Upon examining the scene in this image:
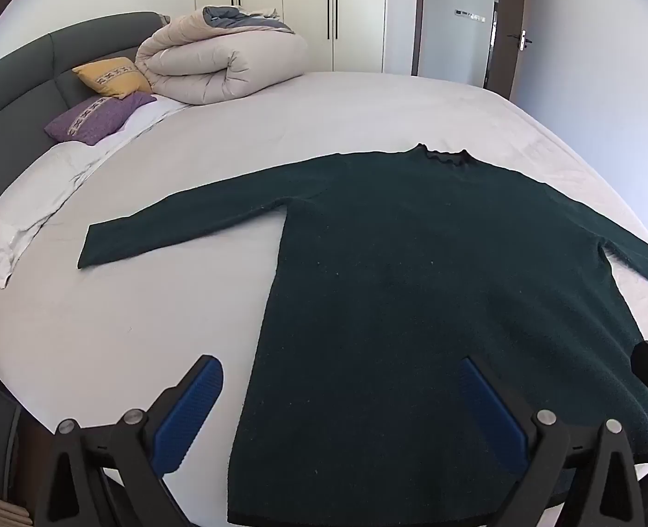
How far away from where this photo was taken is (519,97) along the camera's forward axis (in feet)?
4.594

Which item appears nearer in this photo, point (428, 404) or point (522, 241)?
point (428, 404)

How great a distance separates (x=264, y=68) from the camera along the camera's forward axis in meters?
0.881

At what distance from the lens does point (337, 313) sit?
0.804ft

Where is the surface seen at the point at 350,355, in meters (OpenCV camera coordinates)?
(0.021, 0.073, 0.216)

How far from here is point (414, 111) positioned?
68.4cm

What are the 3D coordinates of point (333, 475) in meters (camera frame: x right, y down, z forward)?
(0.005, 0.140, 0.151)

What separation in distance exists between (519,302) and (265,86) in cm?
112.2

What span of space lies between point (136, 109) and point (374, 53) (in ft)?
5.300

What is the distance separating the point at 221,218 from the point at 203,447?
26.3 cm

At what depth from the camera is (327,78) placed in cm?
108.7

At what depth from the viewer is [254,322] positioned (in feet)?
0.786

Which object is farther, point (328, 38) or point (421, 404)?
point (328, 38)

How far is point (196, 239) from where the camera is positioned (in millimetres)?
324

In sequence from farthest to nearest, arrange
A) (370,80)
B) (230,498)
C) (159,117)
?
(370,80)
(159,117)
(230,498)

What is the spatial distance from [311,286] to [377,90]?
2.964ft

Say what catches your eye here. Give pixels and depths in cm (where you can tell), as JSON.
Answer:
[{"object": "white pillow", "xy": [37, 203]}, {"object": "purple cushion", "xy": [93, 120]}, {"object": "grey headboard", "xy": [24, 78]}, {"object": "dark green long-sleeved sweater", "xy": [422, 287], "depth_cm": 26.2}, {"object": "rolled beige duvet", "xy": [219, 64], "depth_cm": 80.9}, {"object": "white bed sheet", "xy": [255, 139], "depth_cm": 54.8}]

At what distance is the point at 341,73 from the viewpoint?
118.1 cm
